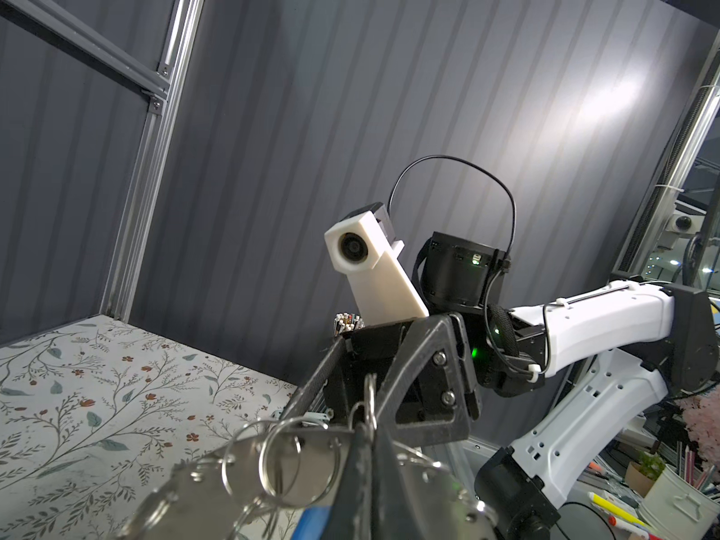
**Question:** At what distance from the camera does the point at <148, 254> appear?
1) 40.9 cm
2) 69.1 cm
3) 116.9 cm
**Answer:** 2

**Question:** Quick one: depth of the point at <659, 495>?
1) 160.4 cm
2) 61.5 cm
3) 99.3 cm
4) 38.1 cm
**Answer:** 2

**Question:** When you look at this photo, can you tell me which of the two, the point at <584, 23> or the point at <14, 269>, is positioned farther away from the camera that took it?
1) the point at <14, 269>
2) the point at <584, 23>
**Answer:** 2

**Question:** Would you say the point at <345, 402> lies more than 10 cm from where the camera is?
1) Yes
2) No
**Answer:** 1

